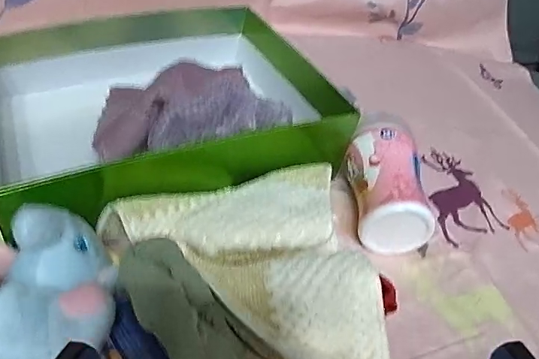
The green box at pixel column 179, row 176 stays put while the blue plush toy is moved to it. Is that move closer to the camera or farther from the camera? -> farther
in the picture, is the cream knit at pixel column 292, row 266 down or up relative to the pink paper cup? -> down
If you start at the purple knit at pixel column 186, row 104 and move toward the green box at pixel column 179, row 176 in the picture, do you go down or up? -> down
Which way along the image's horizontal axis does the olive-green cloth at pixel column 186, row 318 need to go to meet the cream knit at pixel column 292, row 266? Reply with left or right. -> right
